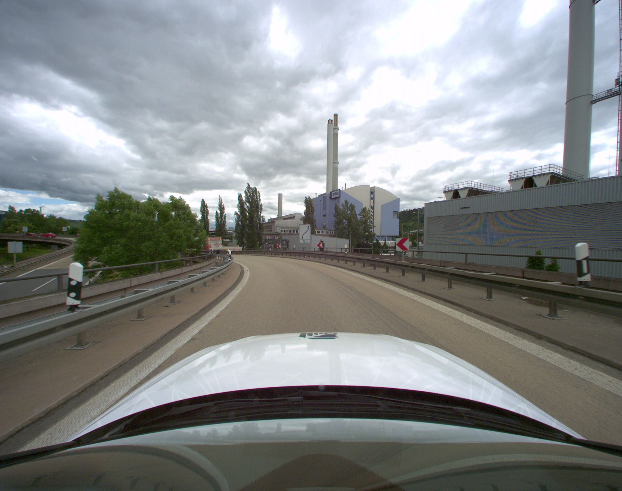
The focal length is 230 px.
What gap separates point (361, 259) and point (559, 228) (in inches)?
1228

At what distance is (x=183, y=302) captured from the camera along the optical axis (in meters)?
6.42

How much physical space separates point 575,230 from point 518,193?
7.42 meters

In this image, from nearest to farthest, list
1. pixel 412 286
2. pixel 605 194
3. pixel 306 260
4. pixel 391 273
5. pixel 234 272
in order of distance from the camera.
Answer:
pixel 412 286 < pixel 391 273 < pixel 234 272 < pixel 306 260 < pixel 605 194

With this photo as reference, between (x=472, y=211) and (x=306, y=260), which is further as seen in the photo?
(x=472, y=211)

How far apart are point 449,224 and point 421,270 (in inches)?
1518

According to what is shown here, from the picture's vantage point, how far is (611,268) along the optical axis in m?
24.7

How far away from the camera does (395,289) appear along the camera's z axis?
7.28m

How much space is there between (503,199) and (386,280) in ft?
115

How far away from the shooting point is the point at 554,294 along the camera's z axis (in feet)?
12.3

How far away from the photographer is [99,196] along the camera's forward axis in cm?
1560

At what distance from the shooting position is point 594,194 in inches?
1014

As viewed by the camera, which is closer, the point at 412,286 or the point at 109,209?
the point at 412,286

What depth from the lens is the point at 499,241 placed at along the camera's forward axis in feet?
111

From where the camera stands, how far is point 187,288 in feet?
20.9

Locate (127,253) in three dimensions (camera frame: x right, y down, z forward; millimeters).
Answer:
(-11995, 561, 14858)

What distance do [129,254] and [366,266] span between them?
15044 millimetres

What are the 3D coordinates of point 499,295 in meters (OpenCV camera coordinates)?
(4.49, 1.23, 5.69)

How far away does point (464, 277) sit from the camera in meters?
5.77

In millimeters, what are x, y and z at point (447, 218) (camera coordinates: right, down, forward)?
(23154, -4484, 40711)

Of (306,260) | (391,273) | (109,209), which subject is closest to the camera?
(391,273)

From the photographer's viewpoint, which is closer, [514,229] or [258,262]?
[258,262]

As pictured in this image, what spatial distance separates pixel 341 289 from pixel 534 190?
36628mm
